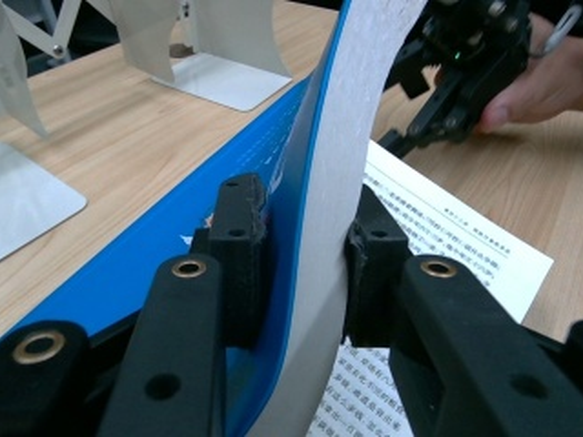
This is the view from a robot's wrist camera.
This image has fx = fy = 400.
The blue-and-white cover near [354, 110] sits 3.3 inches from the camera.
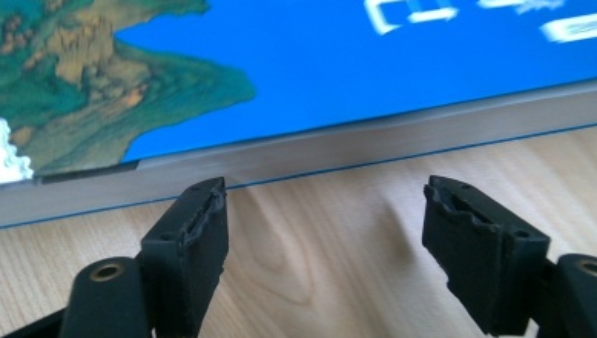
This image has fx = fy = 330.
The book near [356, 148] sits 4.0 inches from the camera.
